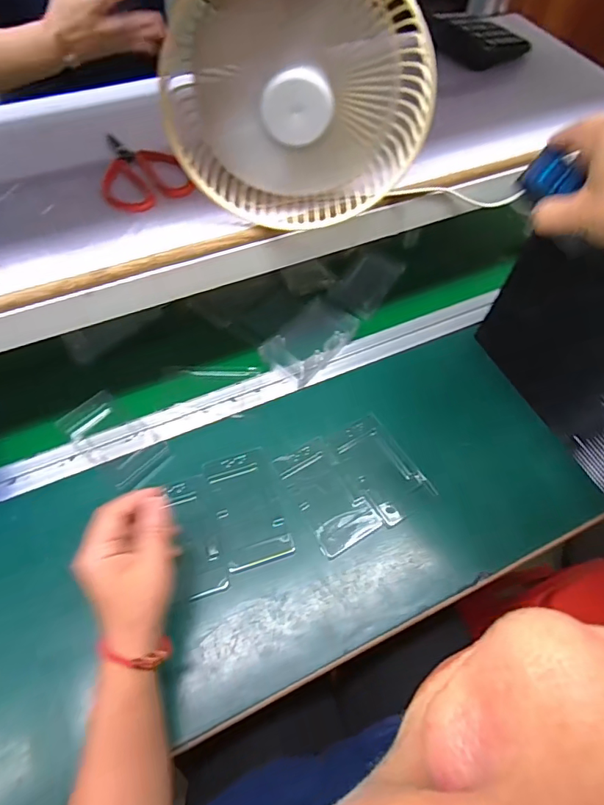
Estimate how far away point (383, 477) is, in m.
0.553
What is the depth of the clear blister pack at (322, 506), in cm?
53.6
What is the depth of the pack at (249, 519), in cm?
52.5
